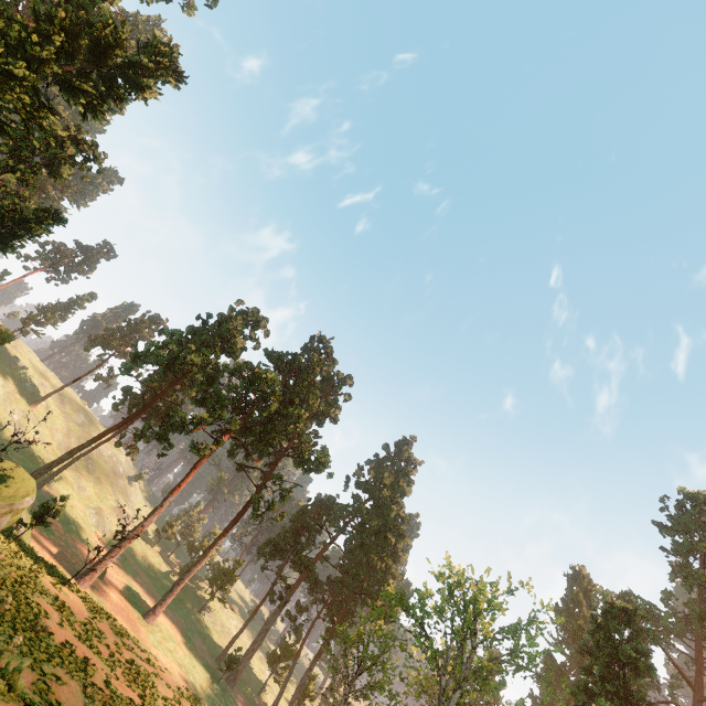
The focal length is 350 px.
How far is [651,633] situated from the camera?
31.5 meters

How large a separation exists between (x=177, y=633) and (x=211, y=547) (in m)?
9.85

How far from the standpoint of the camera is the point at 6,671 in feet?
24.8

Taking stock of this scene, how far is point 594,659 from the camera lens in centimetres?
3262

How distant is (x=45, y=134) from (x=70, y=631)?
34.9 metres

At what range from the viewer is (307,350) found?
51.8 metres

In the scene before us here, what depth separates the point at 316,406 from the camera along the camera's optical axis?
45.0m

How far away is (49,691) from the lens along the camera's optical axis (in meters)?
12.5

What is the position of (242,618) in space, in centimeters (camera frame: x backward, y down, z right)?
(-6869, 5162, -2157)

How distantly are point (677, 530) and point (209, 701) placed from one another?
66.2 metres

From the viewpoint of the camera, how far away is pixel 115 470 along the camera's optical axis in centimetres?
6850

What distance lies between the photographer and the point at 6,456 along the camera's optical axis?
40969mm

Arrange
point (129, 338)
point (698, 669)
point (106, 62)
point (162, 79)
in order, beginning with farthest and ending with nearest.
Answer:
point (129, 338) → point (698, 669) → point (162, 79) → point (106, 62)

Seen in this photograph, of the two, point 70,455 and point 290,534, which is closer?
point 70,455

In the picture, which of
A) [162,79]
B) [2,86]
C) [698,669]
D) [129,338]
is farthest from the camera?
[129,338]

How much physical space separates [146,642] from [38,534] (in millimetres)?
13527

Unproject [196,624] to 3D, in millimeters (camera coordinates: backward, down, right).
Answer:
(-48750, 37553, -21557)

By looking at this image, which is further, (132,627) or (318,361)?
(318,361)

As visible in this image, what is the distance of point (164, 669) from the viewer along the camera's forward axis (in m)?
27.3

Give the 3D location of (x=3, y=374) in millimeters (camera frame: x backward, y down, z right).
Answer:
(-53094, 3235, -52513)

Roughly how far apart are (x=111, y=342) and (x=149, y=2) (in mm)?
46561

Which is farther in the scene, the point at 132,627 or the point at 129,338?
the point at 129,338

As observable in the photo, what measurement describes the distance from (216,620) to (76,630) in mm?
46117
